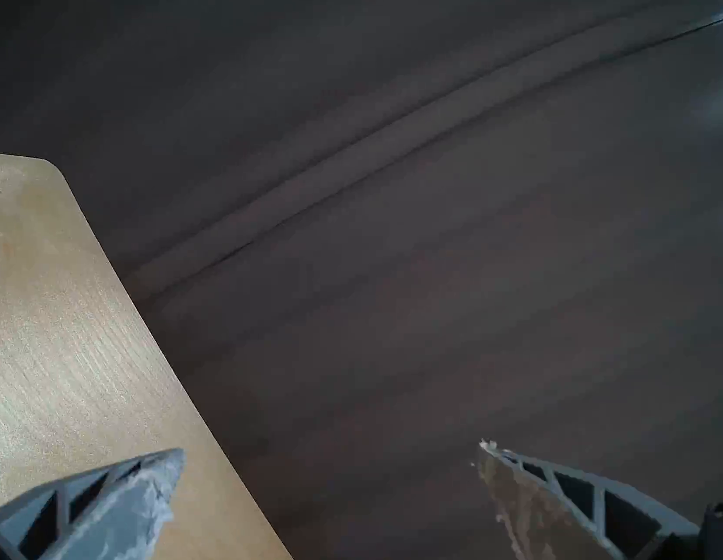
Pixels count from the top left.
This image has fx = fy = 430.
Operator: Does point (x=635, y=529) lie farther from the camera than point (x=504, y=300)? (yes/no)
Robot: no
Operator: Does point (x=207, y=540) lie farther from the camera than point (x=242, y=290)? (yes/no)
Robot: no
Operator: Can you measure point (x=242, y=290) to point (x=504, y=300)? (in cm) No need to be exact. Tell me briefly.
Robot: Estimated: 57 cm.
